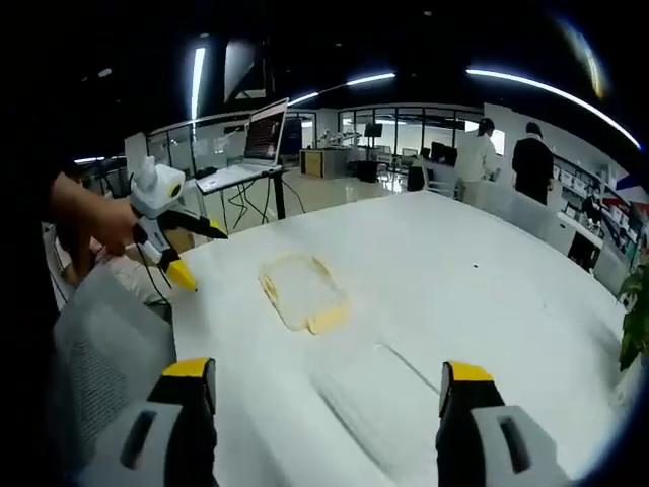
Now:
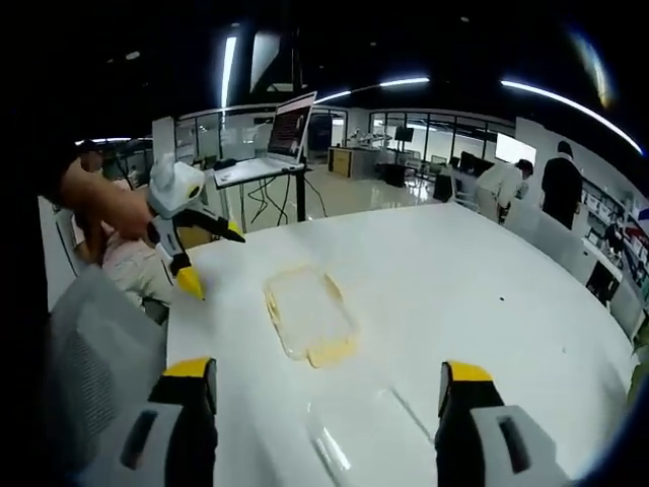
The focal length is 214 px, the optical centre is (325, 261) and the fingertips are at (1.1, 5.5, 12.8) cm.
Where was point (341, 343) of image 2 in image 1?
[336, 312]
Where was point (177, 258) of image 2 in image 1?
[166, 253]
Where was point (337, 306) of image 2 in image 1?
[327, 283]
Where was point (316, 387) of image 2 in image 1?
[317, 349]
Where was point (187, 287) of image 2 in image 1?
[180, 280]
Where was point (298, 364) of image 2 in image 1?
[298, 333]
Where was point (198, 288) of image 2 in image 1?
[190, 280]
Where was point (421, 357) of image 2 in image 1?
[409, 318]
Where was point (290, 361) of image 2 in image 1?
[290, 332]
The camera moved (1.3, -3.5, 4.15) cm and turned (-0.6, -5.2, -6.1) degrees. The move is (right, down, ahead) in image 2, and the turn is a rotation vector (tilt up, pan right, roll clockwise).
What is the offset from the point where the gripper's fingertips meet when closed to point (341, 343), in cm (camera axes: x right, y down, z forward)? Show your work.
Same point in image 1: (336, 312)
Lens distortion: too large to triangulate
Depth ~ 26.8 cm
Right of the camera ~ 2.2 cm
Down from the camera ~ 10.9 cm
Offset = (right, down, depth) - fingertips = (2.2, 10.9, 26.8) - (1.1, 5.5, 12.8) = (1.1, 5.4, 14.0) cm
If I closed now, would that point be between the fingertips? no
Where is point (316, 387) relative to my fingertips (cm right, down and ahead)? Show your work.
Same point in image 1: (317, 349)
Lens distortion: too large to triangulate
Depth ~ 21.4 cm
Right of the camera ~ -1.0 cm
Down from the camera ~ 14.4 cm
Offset = (right, down, depth) - fingertips = (-1.0, 14.4, 21.4) - (1.1, 5.5, 12.8) = (-2.1, 8.9, 8.6) cm
If I closed now, would that point be between the fingertips? no
